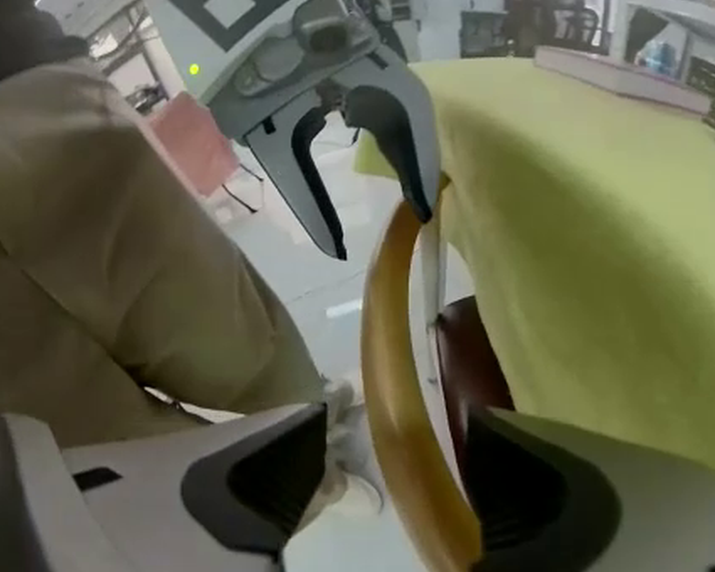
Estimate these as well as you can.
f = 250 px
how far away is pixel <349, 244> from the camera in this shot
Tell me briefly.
It's 132.7 cm away.
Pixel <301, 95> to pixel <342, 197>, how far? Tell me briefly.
Around 157.9 cm.
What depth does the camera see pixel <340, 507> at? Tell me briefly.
That's 59.3 cm.
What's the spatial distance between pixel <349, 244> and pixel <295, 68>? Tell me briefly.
The distance is about 121.8 cm.
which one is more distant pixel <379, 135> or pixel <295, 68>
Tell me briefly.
The more distant is pixel <379, 135>.
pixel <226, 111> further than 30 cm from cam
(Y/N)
N.
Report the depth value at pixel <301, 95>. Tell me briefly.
Looks like 12.7 cm.
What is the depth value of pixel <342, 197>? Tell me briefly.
It's roughly 163.2 cm from the lens.
